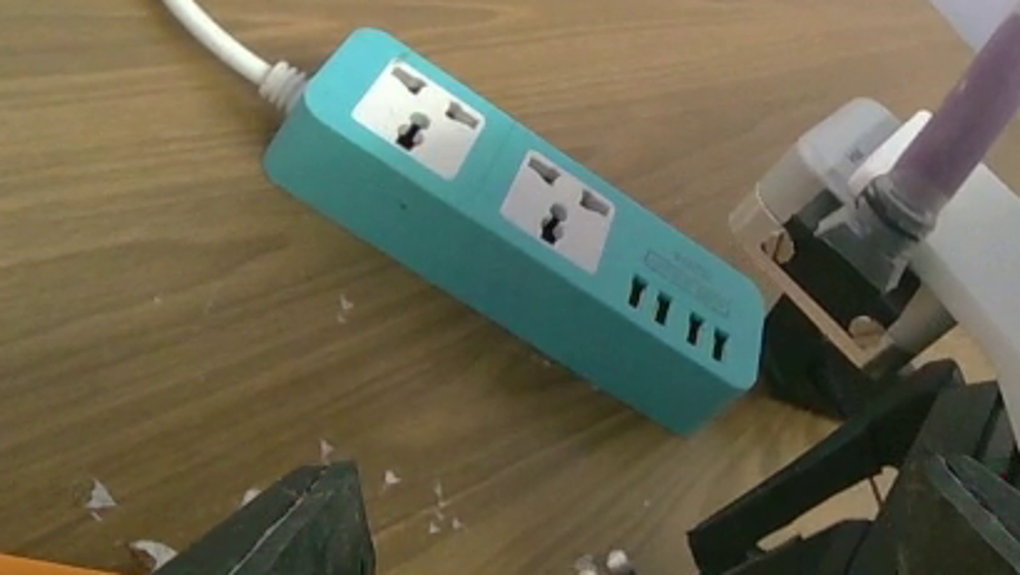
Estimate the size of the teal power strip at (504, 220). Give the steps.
True size ≈ 15.5 cm
Endpoints: (305, 92), (752, 381)
Apparent size = √((752 − 305)² + (381 − 92)²) = 532 px
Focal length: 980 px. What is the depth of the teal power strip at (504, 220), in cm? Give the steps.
Depth = focal length × true size / apparent size = 980 × 15.5 / 532 = 28.6 cm
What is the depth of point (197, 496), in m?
0.21
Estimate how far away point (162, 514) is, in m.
0.21
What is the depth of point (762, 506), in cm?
23.0
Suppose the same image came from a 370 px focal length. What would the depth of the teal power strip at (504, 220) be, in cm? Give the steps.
Depth = focal length × true size / apparent size = 370 × 15.5 / 532 = 10.8 cm
